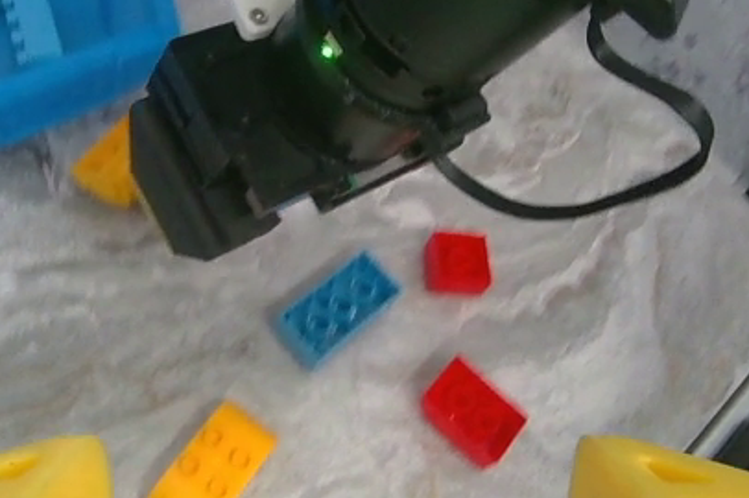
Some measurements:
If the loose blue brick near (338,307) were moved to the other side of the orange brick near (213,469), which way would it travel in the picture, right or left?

Left

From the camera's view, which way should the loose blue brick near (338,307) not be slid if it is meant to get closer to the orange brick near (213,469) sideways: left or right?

Right

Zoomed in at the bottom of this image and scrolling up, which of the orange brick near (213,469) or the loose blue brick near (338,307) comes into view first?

The orange brick

